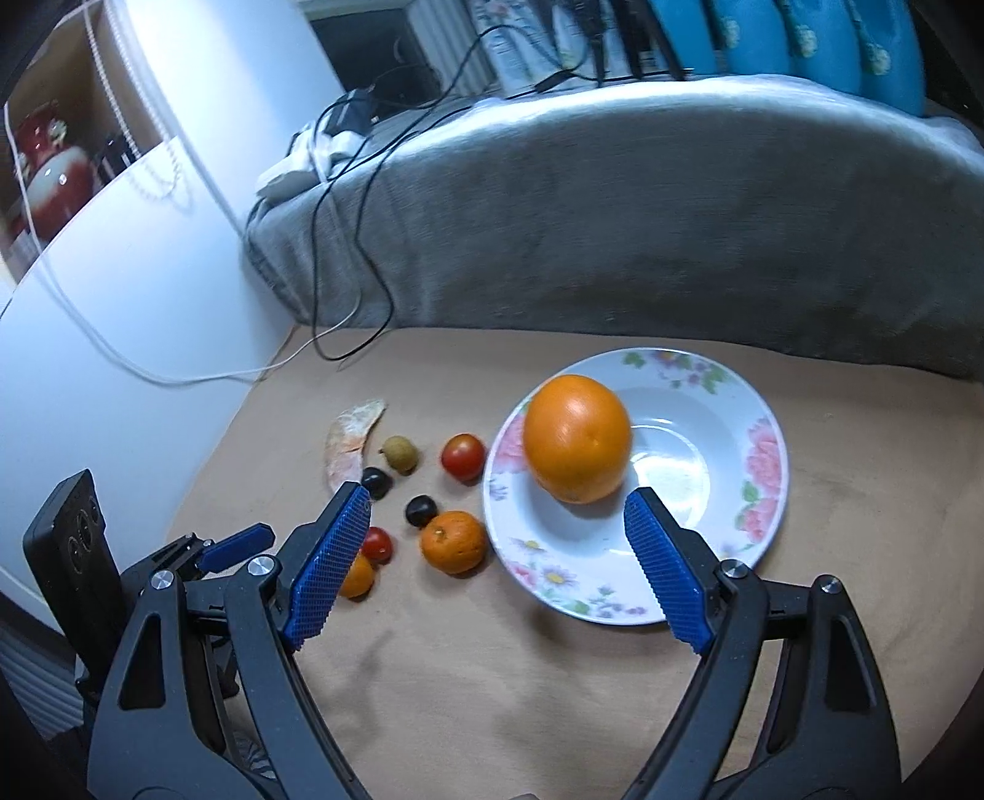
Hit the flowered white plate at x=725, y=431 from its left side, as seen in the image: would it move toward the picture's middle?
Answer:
no
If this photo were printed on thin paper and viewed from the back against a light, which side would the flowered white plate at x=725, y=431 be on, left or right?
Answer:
left
